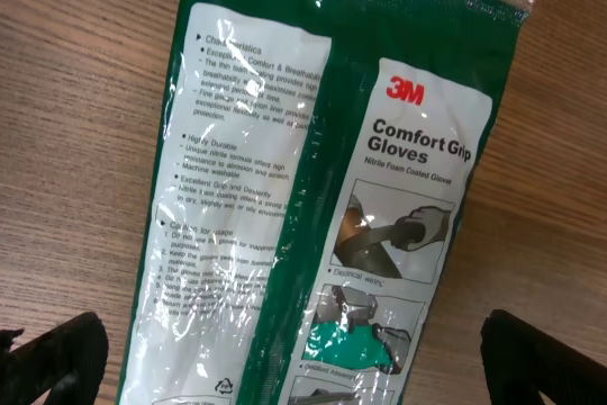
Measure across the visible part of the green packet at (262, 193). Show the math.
True size ≈ 13.2 cm
Opposite edges: (153, 177), (458, 224)
Size in pixels = √((458 - 153)² + (224 - 177)²) = 309 px
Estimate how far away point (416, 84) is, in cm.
14.5
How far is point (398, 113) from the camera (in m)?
0.145
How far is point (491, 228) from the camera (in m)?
0.178
